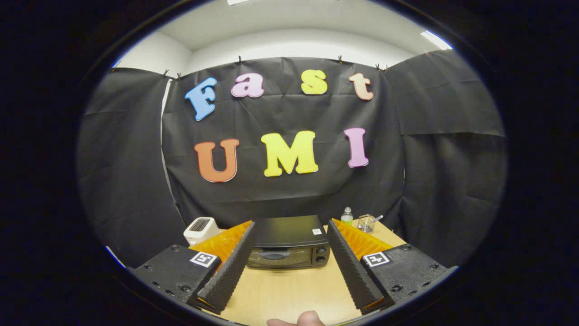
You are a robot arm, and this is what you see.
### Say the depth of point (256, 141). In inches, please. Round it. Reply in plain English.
Measured from the camera, point (256, 141) is 31 inches away.

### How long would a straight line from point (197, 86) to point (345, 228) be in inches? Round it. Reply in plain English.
Point (345, 228) lies at a distance from point (197, 86) of about 46 inches.

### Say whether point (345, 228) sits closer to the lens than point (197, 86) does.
yes

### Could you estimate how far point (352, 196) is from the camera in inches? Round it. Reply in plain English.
Measured from the camera, point (352, 196) is 34 inches away.

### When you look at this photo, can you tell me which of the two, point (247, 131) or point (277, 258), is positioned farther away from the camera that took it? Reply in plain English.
Seen from the camera, of point (247, 131) and point (277, 258) the further one is point (247, 131).

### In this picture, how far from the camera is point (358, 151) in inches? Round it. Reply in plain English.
Point (358, 151) is at a depth of 33 inches.

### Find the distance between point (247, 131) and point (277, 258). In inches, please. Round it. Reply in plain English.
Going straight from point (247, 131) to point (277, 258) covers 29 inches.

